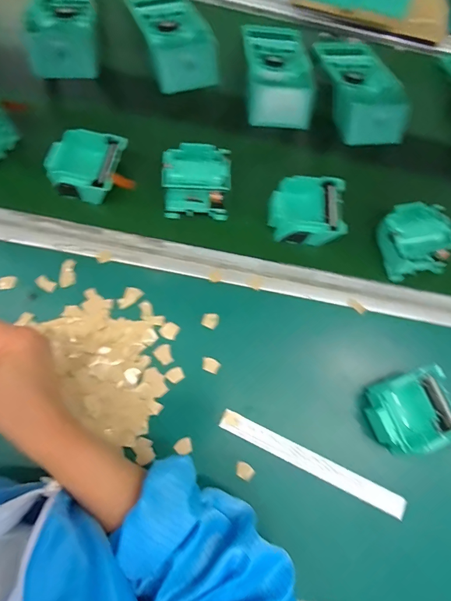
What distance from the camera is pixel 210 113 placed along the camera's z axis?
489mm

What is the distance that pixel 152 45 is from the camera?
1.550 ft

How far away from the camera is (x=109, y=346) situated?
37.5 cm

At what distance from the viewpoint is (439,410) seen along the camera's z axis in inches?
14.39

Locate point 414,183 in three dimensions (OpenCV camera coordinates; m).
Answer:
(0.265, -0.165, 0.498)

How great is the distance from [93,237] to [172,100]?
22.2 centimetres

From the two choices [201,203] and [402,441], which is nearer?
[402,441]

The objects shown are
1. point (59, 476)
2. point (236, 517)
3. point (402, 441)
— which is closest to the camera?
point (59, 476)

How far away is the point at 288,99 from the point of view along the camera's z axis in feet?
1.439

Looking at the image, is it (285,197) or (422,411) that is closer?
(422,411)

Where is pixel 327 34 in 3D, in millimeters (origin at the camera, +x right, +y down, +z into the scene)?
(151, -395, 527)

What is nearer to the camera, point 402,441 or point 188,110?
point 402,441

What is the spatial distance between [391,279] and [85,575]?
40.9 centimetres

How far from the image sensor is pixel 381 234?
1.394ft

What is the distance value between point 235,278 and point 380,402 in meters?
0.204

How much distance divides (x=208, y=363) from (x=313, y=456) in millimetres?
147

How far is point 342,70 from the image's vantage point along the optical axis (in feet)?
1.660

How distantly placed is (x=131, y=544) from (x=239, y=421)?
15.6 centimetres

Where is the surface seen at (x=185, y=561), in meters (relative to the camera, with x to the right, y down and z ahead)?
(-0.028, 0.183, 0.249)

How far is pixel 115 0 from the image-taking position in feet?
1.654

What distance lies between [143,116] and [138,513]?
461mm

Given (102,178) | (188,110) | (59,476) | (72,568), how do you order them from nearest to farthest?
(72,568)
(59,476)
(102,178)
(188,110)

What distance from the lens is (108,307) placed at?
38.9cm
